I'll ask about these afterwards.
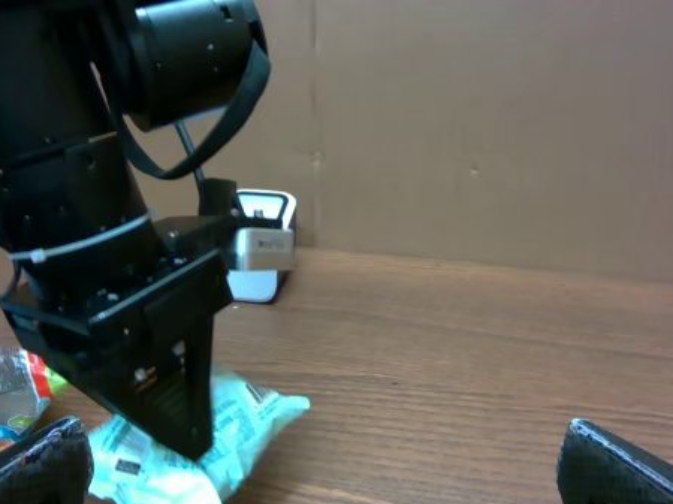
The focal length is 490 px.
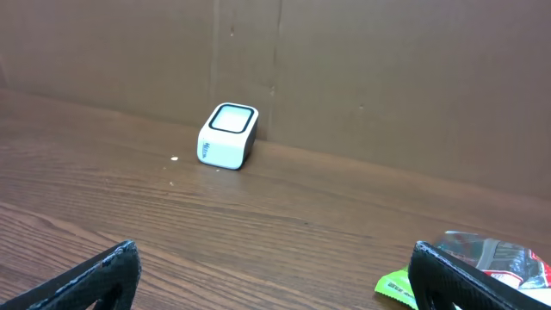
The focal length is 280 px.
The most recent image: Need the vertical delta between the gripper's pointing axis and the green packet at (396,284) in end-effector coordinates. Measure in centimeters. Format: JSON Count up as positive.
{"up_cm": -17.4}
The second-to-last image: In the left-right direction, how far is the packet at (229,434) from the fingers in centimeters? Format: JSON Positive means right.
{"right_cm": -4.8}
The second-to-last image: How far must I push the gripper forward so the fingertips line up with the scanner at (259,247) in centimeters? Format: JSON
{"value_cm": 16.3}
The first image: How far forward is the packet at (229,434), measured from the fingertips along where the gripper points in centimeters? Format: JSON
{"value_cm": 11.9}
